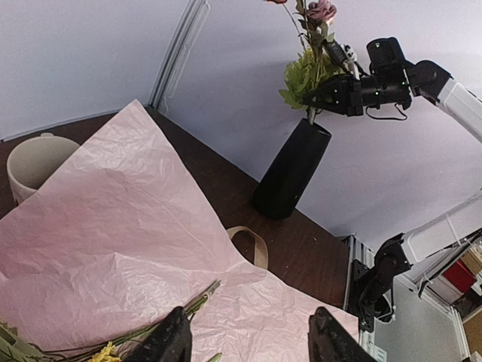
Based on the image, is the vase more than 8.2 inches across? no
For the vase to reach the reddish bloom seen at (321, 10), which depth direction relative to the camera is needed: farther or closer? closer
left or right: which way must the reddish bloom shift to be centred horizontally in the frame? left
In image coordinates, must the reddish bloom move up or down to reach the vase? down
